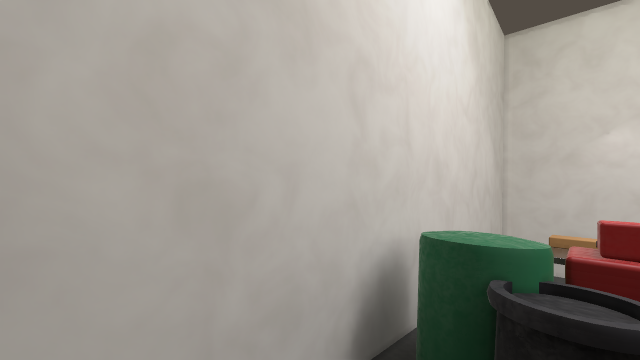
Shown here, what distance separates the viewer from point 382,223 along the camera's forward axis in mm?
1892

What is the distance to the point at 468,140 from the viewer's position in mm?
3340

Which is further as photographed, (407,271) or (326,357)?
(407,271)

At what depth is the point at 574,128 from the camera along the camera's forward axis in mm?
4198

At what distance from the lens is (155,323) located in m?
0.884

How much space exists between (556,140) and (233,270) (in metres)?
5.230

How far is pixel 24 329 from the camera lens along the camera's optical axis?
676 mm

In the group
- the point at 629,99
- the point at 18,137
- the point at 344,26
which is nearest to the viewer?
the point at 18,137

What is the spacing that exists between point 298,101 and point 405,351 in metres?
1.771

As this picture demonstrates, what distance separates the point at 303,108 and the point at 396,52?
110.5cm

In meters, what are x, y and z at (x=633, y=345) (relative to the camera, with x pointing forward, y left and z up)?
(0.818, -0.914, -0.483)

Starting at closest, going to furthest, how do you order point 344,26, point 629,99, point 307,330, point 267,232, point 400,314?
point 267,232 < point 307,330 < point 344,26 < point 400,314 < point 629,99

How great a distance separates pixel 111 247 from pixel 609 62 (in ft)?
19.695

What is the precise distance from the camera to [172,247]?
3.023 ft

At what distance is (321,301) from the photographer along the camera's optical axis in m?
1.446

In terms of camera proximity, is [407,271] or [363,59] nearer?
[363,59]

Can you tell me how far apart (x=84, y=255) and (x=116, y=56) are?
1.860 ft

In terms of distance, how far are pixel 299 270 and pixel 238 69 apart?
92.3 cm

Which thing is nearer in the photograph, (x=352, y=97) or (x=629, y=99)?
(x=352, y=97)

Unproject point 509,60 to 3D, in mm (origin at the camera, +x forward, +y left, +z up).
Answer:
(4841, -3272, 2063)

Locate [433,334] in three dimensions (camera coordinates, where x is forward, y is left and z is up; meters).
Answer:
(1.473, -0.596, -0.812)

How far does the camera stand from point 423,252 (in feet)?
5.274

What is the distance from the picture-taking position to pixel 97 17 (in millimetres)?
781
